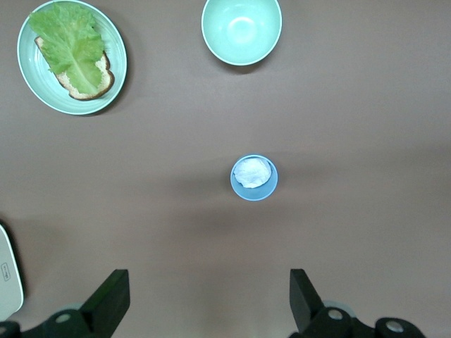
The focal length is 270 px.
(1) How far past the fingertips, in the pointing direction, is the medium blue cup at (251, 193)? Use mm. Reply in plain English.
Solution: Counting only the direction the gripper points, the medium blue cup at (251, 193) is ahead of the jaw tips by 383 millimeters.
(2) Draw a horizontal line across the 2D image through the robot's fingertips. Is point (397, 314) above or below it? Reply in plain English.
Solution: Point (397, 314) appears below the robot's fingertips in the 2D image.
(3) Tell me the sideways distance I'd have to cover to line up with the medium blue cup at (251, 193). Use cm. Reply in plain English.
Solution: Lining my fingers up with the medium blue cup at (251, 193) takes a sideways move of 5.7 centimeters to the right.
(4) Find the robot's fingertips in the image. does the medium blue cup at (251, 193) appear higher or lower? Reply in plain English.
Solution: The medium blue cup at (251, 193) is higher in the image.
